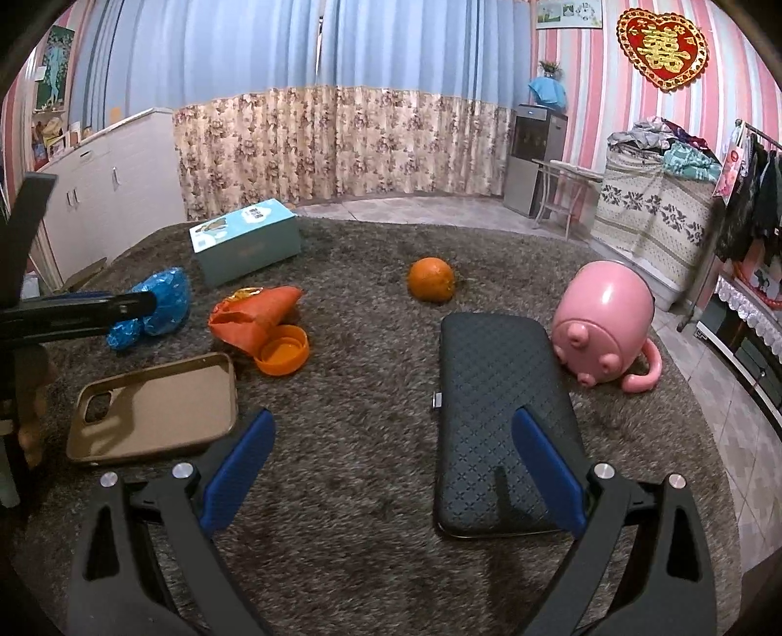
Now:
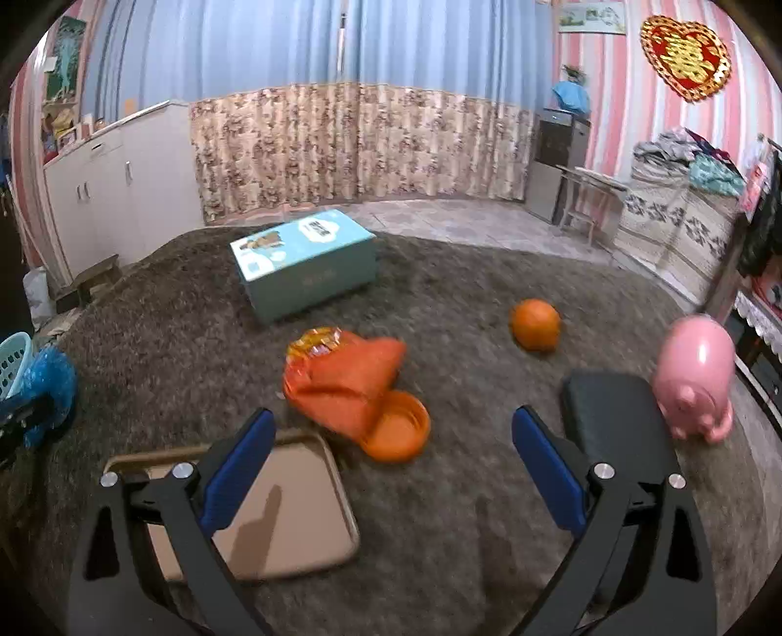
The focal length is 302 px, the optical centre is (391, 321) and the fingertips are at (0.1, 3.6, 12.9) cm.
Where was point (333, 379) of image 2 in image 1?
[237, 310]
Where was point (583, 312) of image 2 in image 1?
[490, 271]
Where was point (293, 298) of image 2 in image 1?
[232, 267]
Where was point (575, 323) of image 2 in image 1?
[478, 280]
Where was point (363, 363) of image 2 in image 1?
[261, 300]
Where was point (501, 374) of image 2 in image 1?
[388, 317]
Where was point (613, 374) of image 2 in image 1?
[499, 315]
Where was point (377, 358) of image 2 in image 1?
[273, 298]
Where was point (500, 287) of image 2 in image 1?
[408, 253]
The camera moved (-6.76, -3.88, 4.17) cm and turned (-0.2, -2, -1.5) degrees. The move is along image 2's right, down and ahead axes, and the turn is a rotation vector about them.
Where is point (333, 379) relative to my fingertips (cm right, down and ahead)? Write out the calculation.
In image 1: (237, 310)
Lens distortion: too large to triangulate
Depth by eye: about 14.5 cm
Right of the camera = (x - centre x) * depth / focal length = (333 - 391) * 14.5 / 302 = -2.8 cm
Down from the camera = (y - centre y) * depth / focal length = (379 - 321) * 14.5 / 302 = 2.8 cm
From the fingertips = (right, down, depth) - fingertips = (-2.8, 2.8, 14.5) - (0.1, 3.6, 12.9) = (-2.9, -0.8, 1.6) cm
Would the fingertips close on that exact spot? no
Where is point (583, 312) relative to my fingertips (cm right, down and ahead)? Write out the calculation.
In image 1: (490, 271)
Lens distortion: too large to triangulate
Depth by eye: about 23.5 cm
Right of the camera: about 17.6 cm
Down from the camera: about -0.8 cm
From the fingertips = (right, down, depth) - fingertips = (17.6, -0.8, 23.5) - (0.1, 3.6, 12.9) = (17.5, -4.4, 10.6) cm
Would the fingertips close on that exact spot? no
